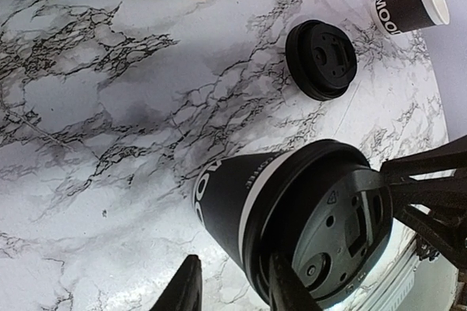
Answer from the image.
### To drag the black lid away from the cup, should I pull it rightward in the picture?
no

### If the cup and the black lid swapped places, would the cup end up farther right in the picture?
no

